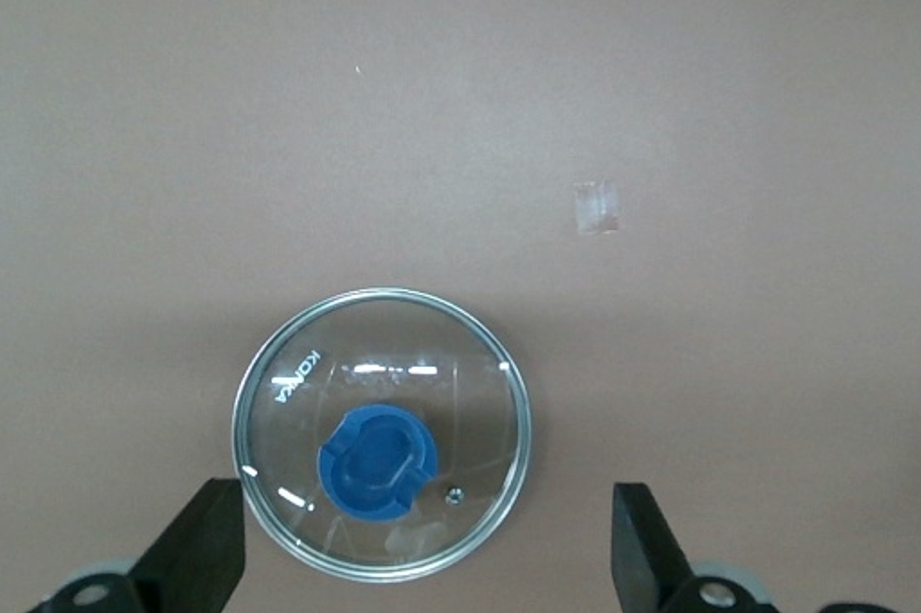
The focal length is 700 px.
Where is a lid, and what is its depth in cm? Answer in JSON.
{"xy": [382, 419], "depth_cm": 35.7}
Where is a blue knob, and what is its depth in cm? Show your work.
Position in the image: (378, 459)
Edge pixels: (342, 510), (412, 414)
Apparent size = √((412 - 342)² + (510 - 414)²) = 119 px
True size ≈ 6.0 cm
Distance from the camera = focal length · true size / apparent size = 700 · 6.0 / 119 = 35.3 cm
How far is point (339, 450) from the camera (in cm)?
35.6
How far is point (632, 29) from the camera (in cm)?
41.0
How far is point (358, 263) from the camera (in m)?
0.405
